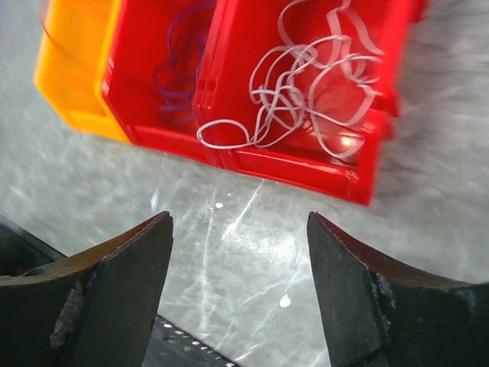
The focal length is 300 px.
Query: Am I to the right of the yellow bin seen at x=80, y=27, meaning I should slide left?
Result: Yes
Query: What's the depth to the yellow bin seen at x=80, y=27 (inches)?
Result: 13.8 inches
